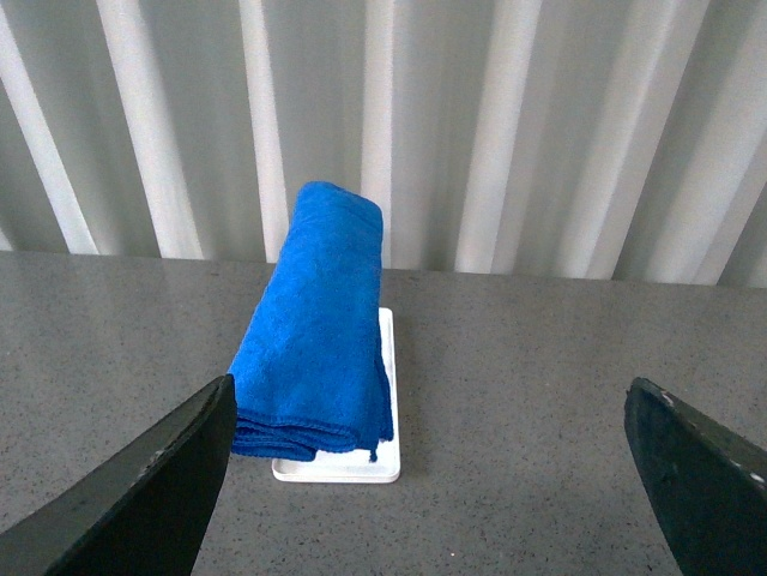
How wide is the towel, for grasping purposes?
9.6 centimeters
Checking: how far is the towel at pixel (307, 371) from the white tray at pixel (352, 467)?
13.5 centimeters
